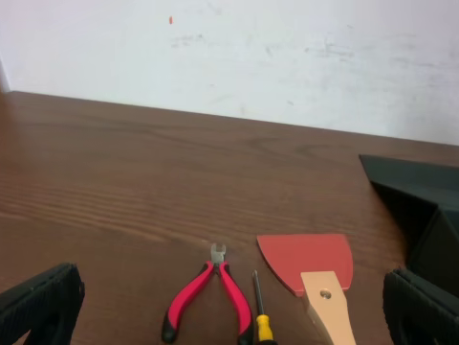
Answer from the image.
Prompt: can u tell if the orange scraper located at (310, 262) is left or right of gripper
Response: Right

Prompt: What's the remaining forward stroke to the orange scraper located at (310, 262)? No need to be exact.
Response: Approx. 17 centimeters

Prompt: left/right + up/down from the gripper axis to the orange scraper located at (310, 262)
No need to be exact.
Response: Right by 7 centimeters and down by 14 centimeters

